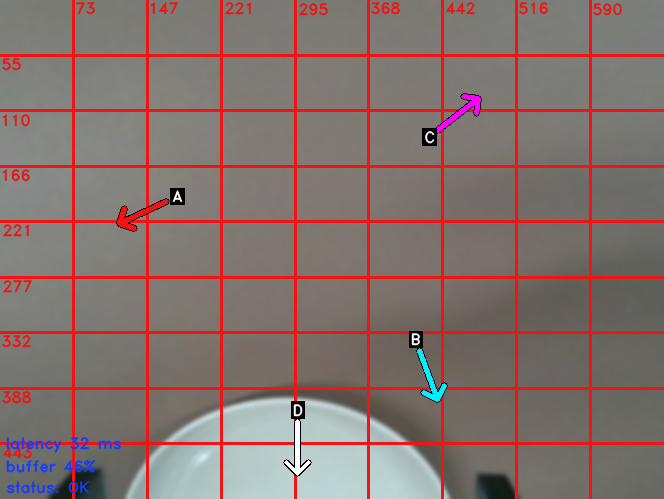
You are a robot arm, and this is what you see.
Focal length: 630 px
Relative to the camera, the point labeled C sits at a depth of 13 inches.
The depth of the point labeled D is 15 inches.
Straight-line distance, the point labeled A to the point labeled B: 8 inches.
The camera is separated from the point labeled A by 14 inches.
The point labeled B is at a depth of 14 inches.
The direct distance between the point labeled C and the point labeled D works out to 9 inches.
